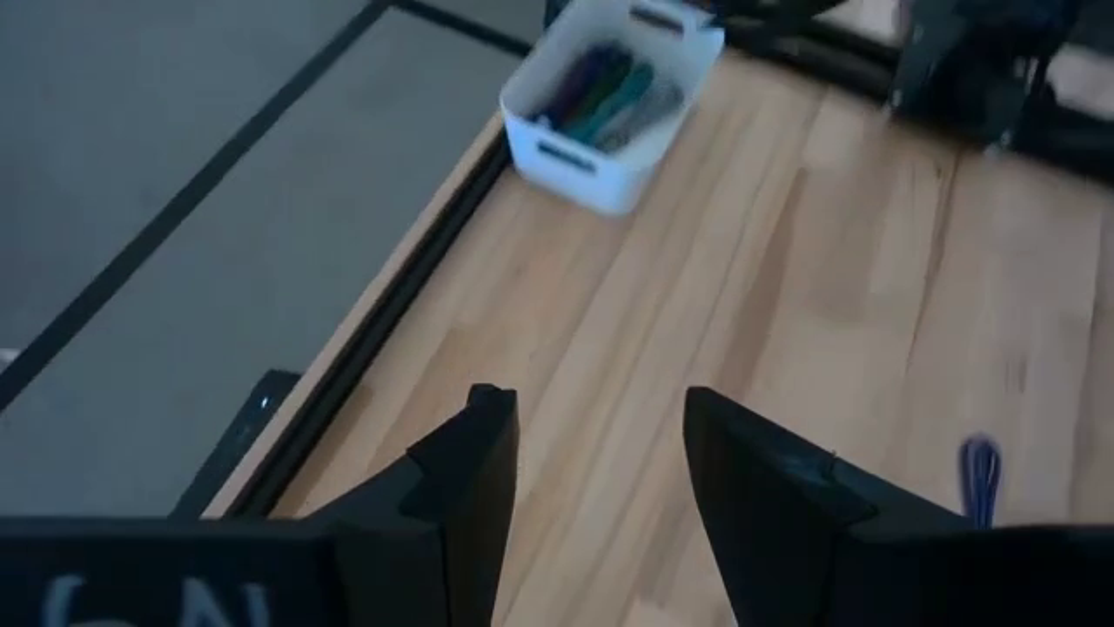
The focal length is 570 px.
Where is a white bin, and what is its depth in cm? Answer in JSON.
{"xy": [597, 180], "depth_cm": 46.2}
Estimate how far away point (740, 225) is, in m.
0.515
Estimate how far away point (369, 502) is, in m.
0.062
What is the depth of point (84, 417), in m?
1.243
